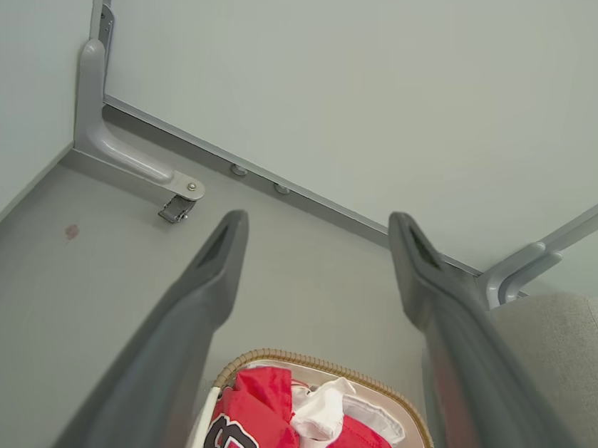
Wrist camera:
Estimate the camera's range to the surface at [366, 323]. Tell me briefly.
About 0.698 m from the camera.
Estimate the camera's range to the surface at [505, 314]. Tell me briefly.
About 0.588 m from the camera.
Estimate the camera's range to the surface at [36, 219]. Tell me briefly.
About 0.516 m from the camera.
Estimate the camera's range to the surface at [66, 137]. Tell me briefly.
About 0.491 m from the camera.
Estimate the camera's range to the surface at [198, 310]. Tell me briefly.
About 0.078 m from the camera.
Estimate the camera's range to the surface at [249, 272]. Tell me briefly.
About 0.638 m from the camera.
